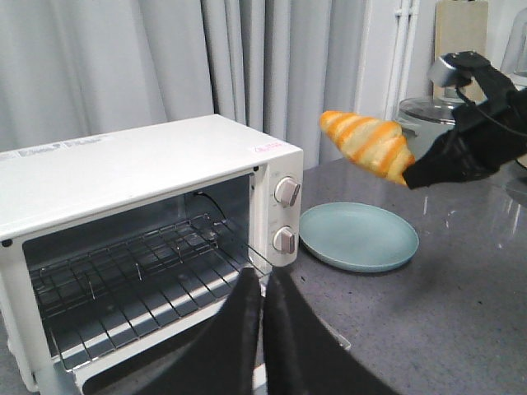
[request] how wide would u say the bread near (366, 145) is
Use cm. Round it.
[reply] 6 cm
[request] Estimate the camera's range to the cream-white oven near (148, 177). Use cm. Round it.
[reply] 43 cm
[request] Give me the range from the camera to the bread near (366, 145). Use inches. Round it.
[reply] 18 in
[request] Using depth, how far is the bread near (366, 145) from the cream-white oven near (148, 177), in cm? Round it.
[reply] 24 cm
